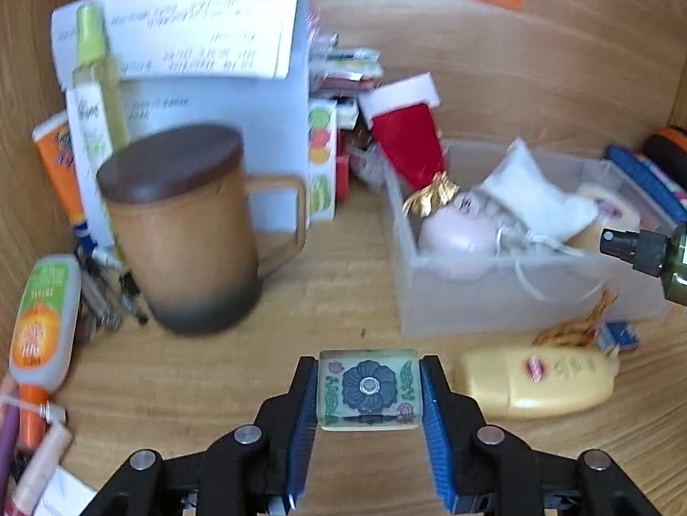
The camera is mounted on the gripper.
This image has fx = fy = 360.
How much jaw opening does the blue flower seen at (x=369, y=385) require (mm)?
17mm
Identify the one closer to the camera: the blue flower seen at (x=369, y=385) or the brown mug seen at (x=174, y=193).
the blue flower
